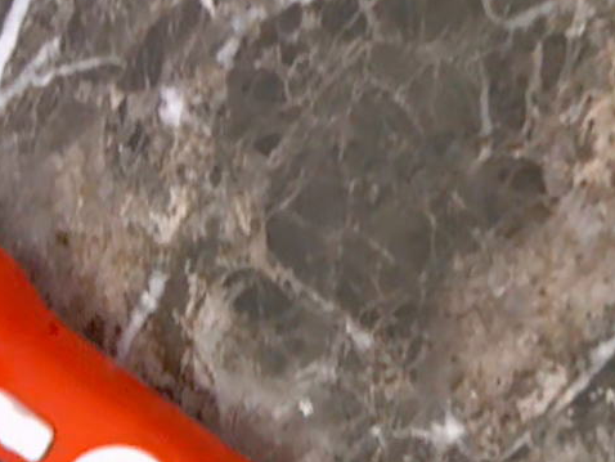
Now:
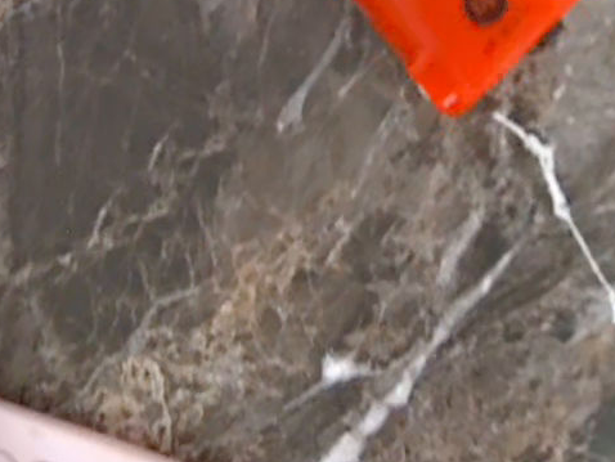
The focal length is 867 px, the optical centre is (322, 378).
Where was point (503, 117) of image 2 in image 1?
hidden
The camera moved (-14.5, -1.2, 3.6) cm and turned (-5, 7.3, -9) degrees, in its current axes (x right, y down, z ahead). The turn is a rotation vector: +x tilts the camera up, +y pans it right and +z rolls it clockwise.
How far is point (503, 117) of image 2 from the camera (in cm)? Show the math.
In image 1: hidden, so can't triangulate
Estimated depth ≈ 19.3 cm
